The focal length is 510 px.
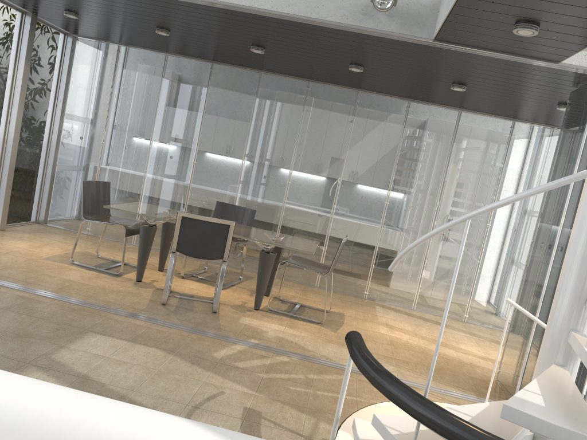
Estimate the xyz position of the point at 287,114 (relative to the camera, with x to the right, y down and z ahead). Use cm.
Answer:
(-8, -141, 677)

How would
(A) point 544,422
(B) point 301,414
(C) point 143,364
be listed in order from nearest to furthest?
(A) point 544,422 < (B) point 301,414 < (C) point 143,364

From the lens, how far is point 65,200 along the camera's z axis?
725cm

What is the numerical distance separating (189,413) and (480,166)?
502 centimetres

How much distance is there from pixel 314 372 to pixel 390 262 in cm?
307

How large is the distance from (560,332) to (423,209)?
4.08m

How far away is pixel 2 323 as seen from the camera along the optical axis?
12.1 ft

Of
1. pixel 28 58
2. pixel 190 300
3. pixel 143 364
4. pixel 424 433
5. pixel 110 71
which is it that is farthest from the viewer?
pixel 110 71

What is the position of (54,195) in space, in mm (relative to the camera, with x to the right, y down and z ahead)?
(-3417, -357, 7277)

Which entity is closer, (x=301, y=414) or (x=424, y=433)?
(x=424, y=433)

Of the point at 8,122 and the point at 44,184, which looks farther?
the point at 44,184

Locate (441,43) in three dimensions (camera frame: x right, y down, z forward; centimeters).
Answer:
(113, -134, 388)

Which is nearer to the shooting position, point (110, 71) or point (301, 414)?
point (301, 414)

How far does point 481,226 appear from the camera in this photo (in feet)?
21.6

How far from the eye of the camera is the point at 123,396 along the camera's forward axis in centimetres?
302

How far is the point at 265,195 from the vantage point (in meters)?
6.90

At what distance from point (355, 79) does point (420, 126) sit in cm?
116

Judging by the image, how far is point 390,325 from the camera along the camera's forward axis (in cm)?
582

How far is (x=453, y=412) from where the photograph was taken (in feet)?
7.56

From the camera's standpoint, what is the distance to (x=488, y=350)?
563 centimetres

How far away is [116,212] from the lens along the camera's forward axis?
7.17 m

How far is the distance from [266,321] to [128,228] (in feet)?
6.05

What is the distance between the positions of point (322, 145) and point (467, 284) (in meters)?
2.64
